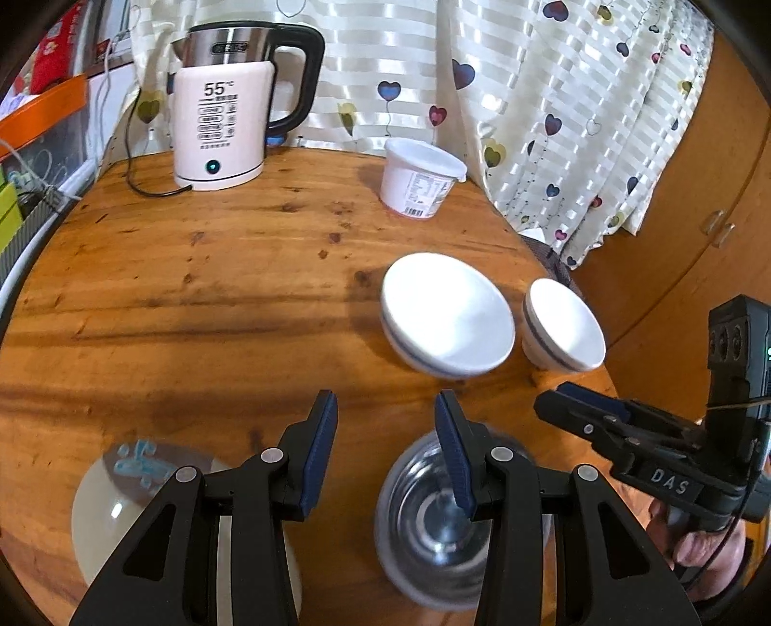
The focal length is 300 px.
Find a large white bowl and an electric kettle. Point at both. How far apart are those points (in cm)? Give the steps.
Large white bowl: at (445, 314), depth ≈ 24.8 cm
Electric kettle: at (207, 113), depth ≈ 24.1 cm
Offset across the image ≈ 35.8 cm
Depth offset = 24.8 − 24.1 = 0.7 cm
Total distance = √(offset across the image² + depth offset²) = √(35.8² + 0.7²) = 35.8 cm
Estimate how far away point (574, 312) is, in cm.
29.2
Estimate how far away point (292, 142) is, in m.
0.456
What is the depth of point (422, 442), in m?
0.168
